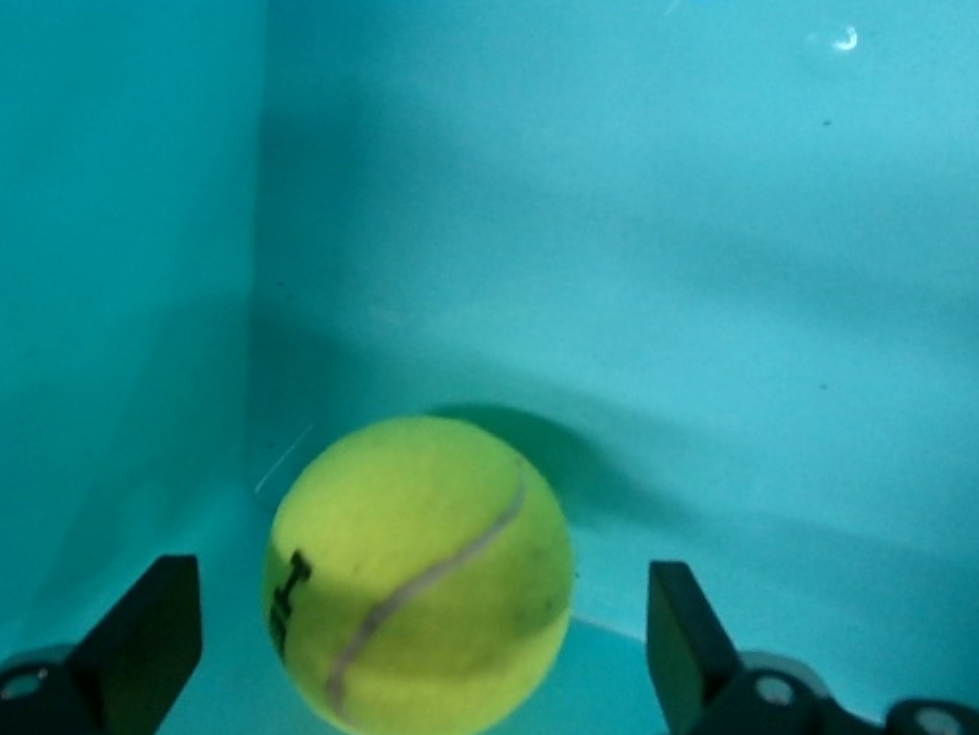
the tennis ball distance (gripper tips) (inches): 0.8
